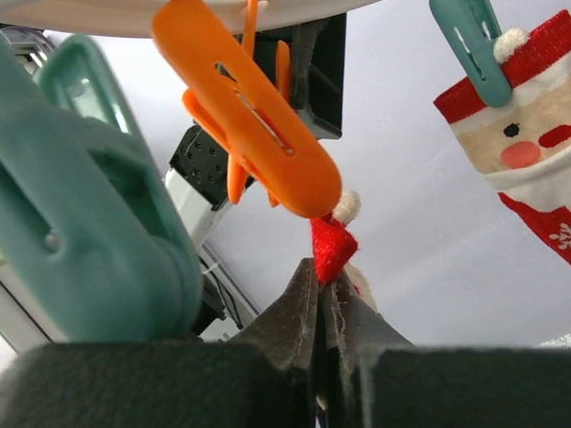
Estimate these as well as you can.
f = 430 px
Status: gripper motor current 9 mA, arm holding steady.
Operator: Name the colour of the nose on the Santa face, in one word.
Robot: Pink
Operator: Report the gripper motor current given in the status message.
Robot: 9 mA
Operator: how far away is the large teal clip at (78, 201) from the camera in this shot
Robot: 0.073 m.
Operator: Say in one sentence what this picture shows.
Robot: A wrist camera view shows dark gripper fingers at a small red and white item, with plastic clips and a Santa-faced Christmas decoration hanging nearby.
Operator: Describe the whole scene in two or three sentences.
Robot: Several plastic clips hang in front of a plain pale surface, and one of them holds a festive Santa decoration. Dark gripper fingers reach in from the bottom edge towards another red and white item. Some black equipment and cables are visible behind the clips.
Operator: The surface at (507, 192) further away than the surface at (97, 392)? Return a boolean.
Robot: True
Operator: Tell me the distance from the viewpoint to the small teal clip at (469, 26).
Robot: 0.161 m.
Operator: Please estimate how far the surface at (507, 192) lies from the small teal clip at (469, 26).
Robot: 0.073 m.
